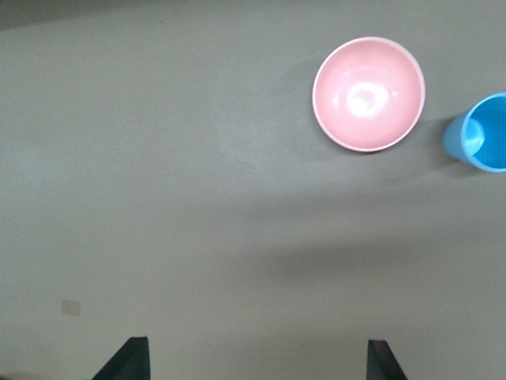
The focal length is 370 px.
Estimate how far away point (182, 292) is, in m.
0.564
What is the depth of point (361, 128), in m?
0.499
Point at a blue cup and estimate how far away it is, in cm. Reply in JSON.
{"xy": [497, 134], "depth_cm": 46.8}
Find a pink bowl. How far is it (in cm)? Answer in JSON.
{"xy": [370, 82], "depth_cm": 49.0}
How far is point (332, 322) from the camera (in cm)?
55.4
